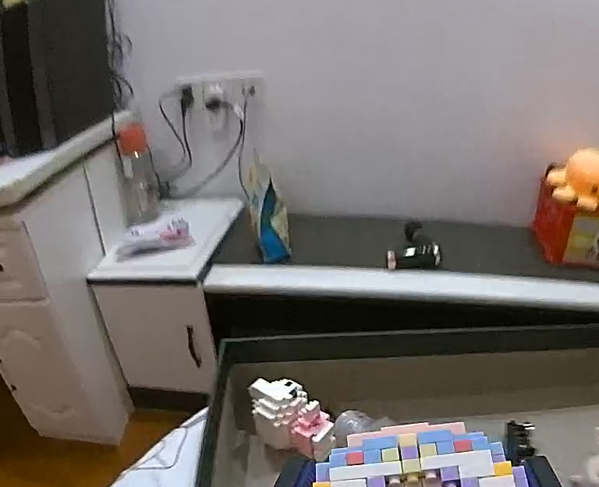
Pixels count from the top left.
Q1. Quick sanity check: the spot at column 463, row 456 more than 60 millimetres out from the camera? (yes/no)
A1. yes

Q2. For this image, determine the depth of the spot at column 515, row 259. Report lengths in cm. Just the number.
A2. 106.4

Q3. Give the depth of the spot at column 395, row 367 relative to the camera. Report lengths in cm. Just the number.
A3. 28.4

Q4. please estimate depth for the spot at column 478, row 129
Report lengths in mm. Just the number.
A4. 1147

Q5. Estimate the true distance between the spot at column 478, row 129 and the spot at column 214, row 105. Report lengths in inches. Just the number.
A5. 26.6

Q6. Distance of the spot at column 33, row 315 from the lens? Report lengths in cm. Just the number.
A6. 95.3

